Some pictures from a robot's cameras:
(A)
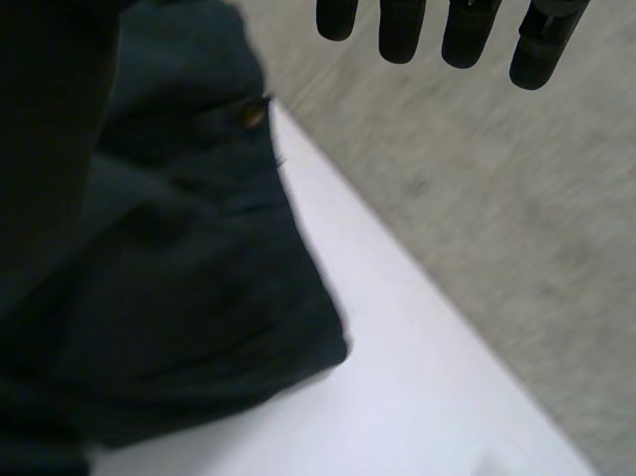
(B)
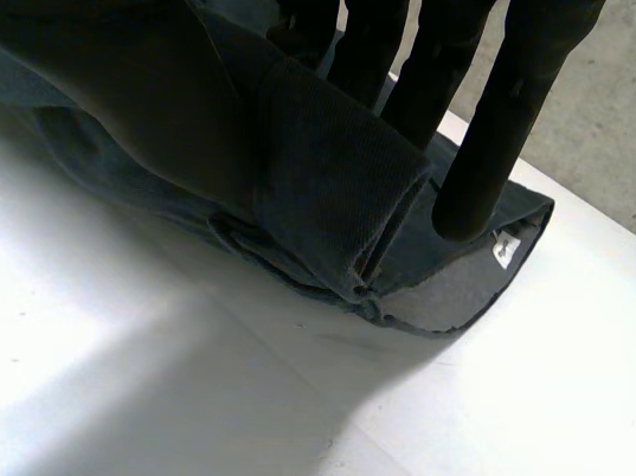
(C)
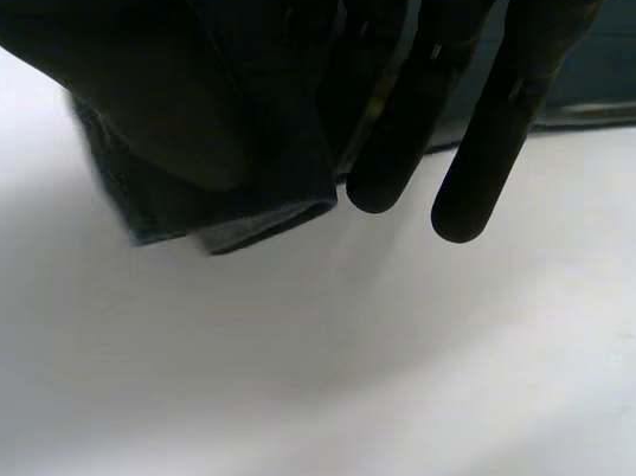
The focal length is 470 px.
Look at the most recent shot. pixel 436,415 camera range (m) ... 0.188
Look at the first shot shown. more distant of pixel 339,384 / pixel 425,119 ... pixel 425,119
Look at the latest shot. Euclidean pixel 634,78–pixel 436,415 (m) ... 0.209
